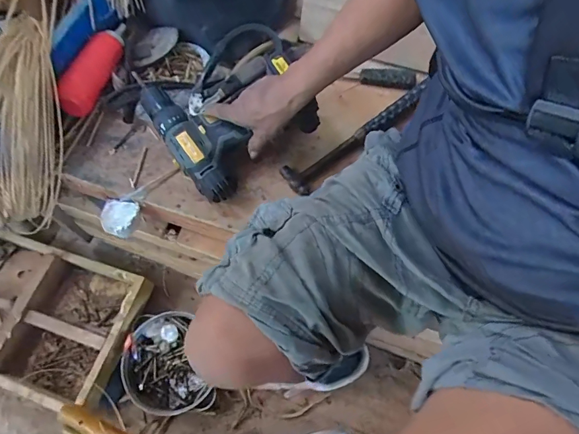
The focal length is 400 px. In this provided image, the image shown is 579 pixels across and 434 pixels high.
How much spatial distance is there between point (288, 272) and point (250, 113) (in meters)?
0.239

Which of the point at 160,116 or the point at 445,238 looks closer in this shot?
the point at 445,238

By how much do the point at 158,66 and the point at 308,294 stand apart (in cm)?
46.4

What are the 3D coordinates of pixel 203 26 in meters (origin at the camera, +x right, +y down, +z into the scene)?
(-0.139, -0.307, 0.650)

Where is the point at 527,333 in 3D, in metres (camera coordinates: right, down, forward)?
(0.190, 0.092, 0.321)

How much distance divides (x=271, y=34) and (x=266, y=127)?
0.258m

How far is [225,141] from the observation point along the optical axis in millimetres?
562

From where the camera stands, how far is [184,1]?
0.613m

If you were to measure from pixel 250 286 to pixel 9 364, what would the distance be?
24.68 inches

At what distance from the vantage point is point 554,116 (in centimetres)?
21.9

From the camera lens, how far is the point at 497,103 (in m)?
0.242

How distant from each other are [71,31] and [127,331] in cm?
49.4

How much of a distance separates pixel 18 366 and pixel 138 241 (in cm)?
32.8

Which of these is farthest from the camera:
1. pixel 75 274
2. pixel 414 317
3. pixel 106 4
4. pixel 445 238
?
pixel 75 274

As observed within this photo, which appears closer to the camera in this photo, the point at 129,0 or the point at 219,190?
the point at 219,190

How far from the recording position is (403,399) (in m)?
0.734

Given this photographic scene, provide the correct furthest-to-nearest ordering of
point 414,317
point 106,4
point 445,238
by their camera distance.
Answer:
point 106,4 → point 414,317 → point 445,238

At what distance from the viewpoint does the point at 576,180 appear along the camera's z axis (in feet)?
0.797

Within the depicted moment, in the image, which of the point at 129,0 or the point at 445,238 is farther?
the point at 129,0

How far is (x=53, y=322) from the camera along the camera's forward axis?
734 millimetres

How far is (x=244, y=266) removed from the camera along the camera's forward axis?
0.382 m

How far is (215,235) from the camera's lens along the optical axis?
613 millimetres

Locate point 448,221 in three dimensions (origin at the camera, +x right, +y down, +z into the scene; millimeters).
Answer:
(128, 3, 324)
